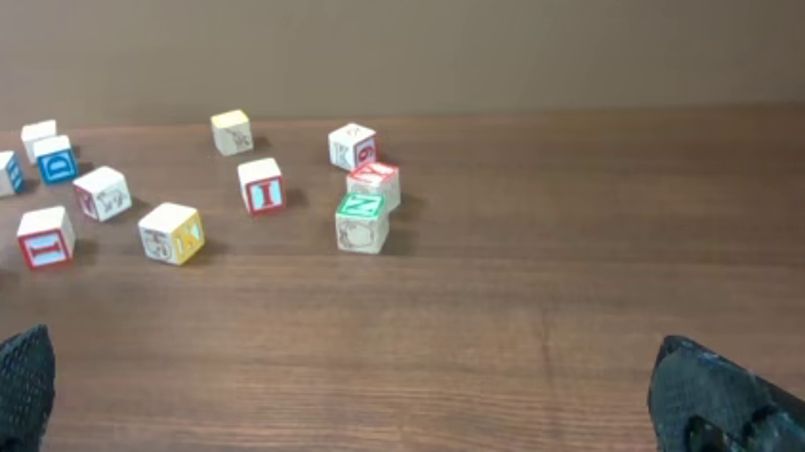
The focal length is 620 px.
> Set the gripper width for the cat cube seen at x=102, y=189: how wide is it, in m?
Somewhere near 0.038 metres.
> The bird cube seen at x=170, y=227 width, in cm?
Best guess: 4.3 centimetres.
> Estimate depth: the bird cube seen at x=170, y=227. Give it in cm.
Roughly 42.1 centimetres from the viewpoint.
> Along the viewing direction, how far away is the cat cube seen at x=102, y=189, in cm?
48.0 centimetres, roughly.
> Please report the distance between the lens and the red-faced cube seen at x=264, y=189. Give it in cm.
47.8 centimetres.
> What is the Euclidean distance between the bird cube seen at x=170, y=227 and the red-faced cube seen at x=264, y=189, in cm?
That's roughly 8.2 centimetres.
